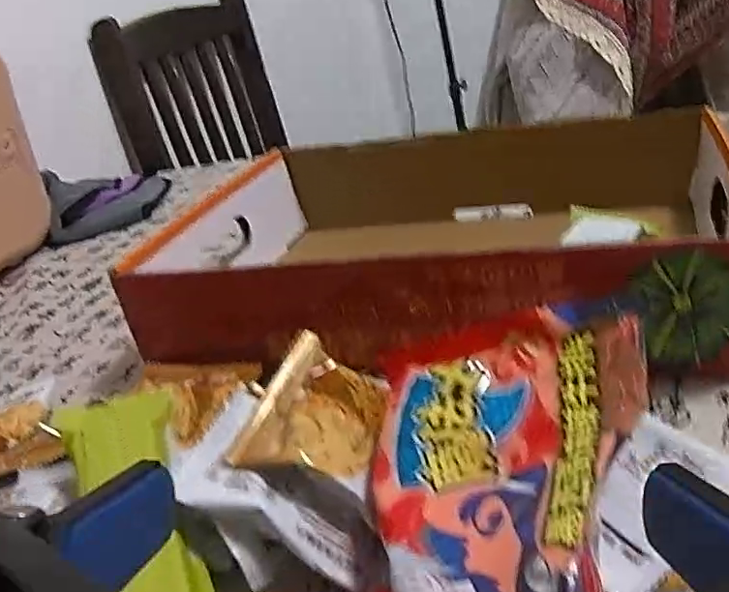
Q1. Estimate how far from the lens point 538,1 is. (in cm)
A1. 114.8 centimetres.

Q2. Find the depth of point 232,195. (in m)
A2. 0.493 metres.

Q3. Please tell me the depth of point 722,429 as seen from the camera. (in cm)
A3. 26.2 centimetres.

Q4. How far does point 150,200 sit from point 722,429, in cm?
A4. 64.2 centimetres.

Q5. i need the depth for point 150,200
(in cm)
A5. 75.7 centimetres.

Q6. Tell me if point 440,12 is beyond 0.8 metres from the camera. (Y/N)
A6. Y.

